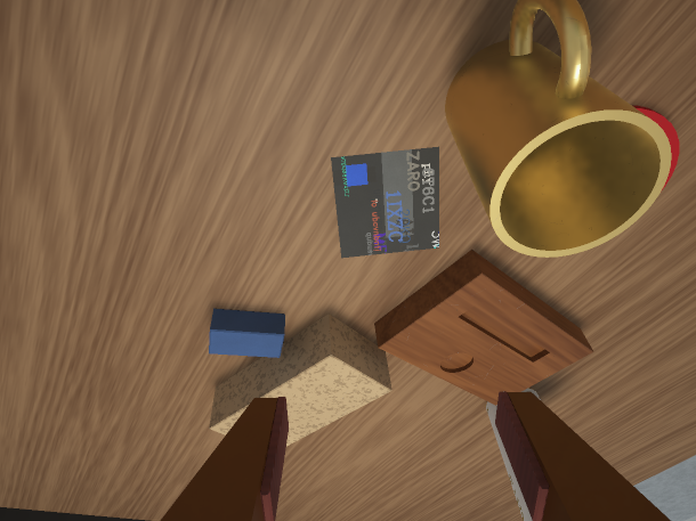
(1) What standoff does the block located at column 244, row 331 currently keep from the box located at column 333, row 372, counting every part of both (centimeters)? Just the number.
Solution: 0.7
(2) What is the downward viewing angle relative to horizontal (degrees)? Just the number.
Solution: 46
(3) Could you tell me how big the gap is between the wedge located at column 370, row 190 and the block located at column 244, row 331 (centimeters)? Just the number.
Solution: 8.3
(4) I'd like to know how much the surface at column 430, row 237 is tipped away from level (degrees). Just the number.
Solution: 14
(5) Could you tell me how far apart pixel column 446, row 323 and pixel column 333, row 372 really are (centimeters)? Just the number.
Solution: 9.2
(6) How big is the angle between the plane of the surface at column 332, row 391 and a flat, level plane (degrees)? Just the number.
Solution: 0
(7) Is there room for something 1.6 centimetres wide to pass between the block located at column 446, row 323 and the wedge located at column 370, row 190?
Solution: Yes
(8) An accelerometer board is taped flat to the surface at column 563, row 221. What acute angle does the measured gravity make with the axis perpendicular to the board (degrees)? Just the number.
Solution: 88
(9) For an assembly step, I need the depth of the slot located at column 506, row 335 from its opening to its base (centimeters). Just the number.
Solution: 0.5
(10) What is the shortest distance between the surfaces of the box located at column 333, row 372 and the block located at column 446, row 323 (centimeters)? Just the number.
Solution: 1.7
